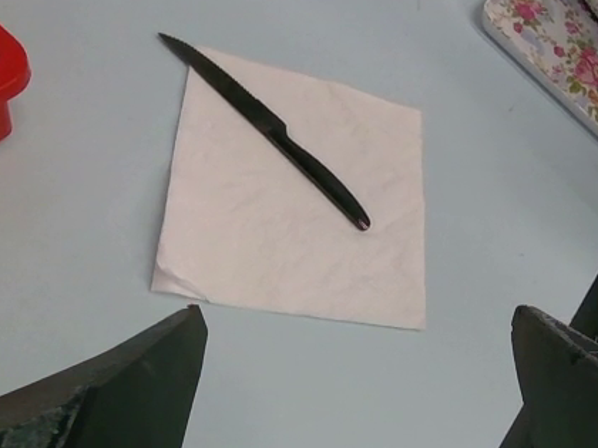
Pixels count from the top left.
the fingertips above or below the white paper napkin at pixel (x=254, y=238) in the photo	below
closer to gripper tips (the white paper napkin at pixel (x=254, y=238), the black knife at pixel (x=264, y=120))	the white paper napkin
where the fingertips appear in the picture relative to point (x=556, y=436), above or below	above
